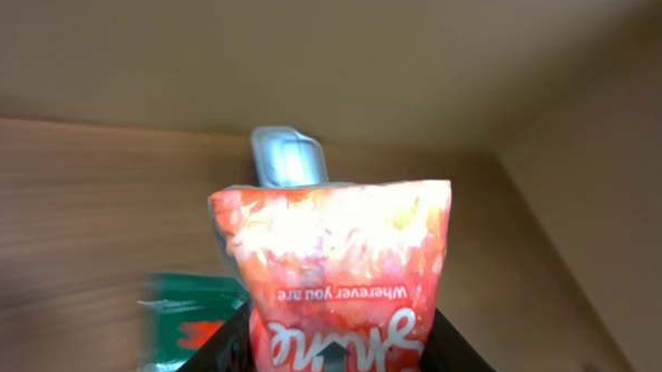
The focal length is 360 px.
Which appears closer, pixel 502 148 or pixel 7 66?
pixel 7 66

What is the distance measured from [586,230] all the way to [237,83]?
878 mm

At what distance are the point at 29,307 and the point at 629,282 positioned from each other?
3.509ft

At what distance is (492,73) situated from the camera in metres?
0.695

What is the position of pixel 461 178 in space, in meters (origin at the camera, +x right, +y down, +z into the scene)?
(0.332, -0.019, 0.898)

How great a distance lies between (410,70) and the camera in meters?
0.621

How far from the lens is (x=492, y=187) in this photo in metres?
0.950

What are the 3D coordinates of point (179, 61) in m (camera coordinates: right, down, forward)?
(-0.199, -0.164, 0.473)

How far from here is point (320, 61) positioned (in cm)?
54.5

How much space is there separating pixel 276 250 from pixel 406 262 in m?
0.026

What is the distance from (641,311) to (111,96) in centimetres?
109.2

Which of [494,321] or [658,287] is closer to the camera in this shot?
[494,321]

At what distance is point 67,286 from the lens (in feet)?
1.293

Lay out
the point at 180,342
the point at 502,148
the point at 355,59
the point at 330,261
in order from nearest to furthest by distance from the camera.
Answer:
the point at 330,261
the point at 180,342
the point at 355,59
the point at 502,148

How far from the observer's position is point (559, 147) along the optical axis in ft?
3.001

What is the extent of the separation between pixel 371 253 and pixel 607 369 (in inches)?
38.60

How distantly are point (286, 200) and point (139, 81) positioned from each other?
1.634 feet

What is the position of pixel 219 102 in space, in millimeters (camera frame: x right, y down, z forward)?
(-173, -130, 558)

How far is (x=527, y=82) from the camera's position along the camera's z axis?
2.493ft

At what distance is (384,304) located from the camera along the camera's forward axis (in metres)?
0.070

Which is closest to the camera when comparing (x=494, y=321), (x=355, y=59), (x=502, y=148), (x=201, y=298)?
(x=201, y=298)

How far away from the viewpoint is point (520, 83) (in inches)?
29.75

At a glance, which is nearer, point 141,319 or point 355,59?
point 141,319
